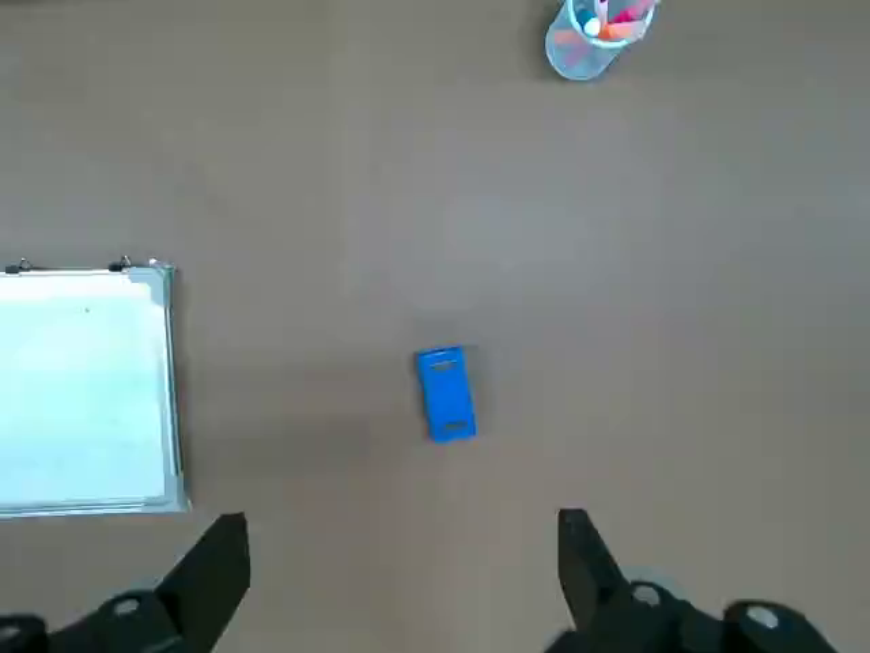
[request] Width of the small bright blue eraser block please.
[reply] 5.6 centimetres
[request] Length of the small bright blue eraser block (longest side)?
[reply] 10.8 centimetres
